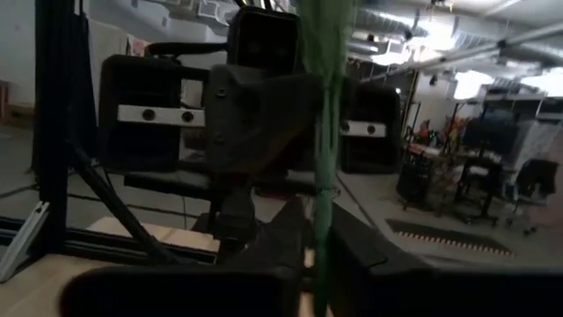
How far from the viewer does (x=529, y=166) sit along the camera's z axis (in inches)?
143.64

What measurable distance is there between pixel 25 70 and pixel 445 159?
19.183ft

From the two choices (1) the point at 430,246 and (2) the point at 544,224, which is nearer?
(1) the point at 430,246

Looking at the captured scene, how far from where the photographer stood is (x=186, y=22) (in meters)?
4.858

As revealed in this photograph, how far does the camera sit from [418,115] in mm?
5046

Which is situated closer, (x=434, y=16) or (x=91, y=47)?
(x=91, y=47)

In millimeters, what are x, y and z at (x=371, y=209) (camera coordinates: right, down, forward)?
(1139, 643, 3709)

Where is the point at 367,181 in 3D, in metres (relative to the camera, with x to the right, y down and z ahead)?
(1.472, 0.393, 5.052)

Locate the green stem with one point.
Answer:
(321, 189)

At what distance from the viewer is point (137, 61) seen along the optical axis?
152mm

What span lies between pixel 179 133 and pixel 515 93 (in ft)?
19.150

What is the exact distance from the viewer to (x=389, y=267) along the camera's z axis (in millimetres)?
58

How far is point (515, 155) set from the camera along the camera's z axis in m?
3.639

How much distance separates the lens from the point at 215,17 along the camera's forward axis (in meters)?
4.797

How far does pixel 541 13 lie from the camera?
323.1 cm

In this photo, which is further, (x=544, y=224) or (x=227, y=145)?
(x=544, y=224)

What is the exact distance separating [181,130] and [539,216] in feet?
17.555

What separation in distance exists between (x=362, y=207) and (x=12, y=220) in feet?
11.617
